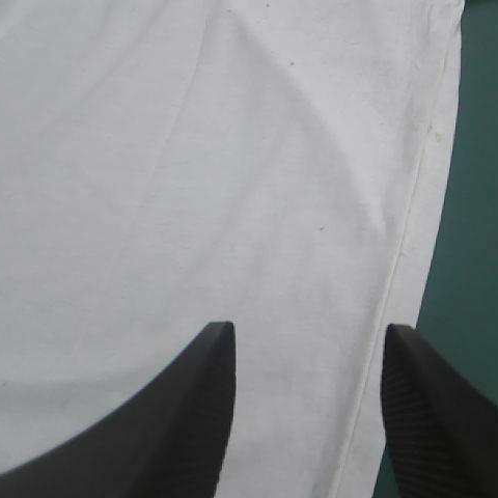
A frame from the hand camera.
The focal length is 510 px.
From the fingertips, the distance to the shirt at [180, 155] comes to 23 centimetres.
